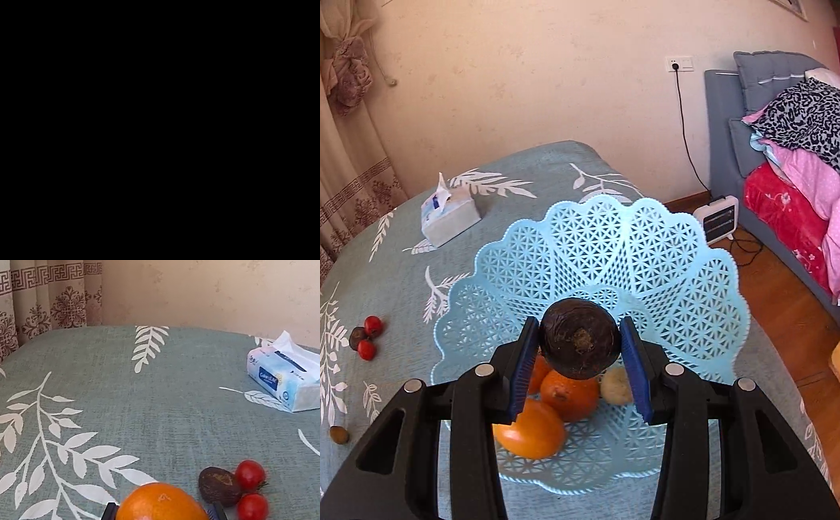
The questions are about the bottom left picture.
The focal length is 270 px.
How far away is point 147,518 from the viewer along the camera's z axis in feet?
0.296

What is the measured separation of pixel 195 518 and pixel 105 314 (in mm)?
1167

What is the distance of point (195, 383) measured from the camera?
405mm

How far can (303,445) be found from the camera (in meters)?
0.288

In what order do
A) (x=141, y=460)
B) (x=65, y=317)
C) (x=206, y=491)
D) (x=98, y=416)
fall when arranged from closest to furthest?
(x=206, y=491)
(x=141, y=460)
(x=98, y=416)
(x=65, y=317)

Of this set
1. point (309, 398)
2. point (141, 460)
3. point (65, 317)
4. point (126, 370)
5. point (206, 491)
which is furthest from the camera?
point (65, 317)

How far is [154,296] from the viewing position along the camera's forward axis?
112.3 centimetres

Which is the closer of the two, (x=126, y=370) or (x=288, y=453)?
(x=288, y=453)

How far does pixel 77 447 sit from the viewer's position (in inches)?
10.71

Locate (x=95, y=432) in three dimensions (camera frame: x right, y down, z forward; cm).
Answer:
(-7.2, 4.6, 29.2)

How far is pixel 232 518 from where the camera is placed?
0.670 feet

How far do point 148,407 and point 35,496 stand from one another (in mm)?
175

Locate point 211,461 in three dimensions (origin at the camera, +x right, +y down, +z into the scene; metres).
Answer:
(0.052, 0.071, 0.264)

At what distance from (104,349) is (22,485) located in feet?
1.043

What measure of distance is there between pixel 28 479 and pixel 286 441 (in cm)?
28.5

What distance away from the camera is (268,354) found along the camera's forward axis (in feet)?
1.364

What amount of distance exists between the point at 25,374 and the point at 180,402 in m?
0.259

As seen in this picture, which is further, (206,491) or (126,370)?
(126,370)

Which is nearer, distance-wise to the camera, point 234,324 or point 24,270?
point 24,270

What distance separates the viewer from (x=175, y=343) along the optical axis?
503mm

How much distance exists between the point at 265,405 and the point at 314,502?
0.168 m

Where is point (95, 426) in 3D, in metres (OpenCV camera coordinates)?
(-0.073, 0.041, 0.300)

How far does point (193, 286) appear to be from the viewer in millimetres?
1094
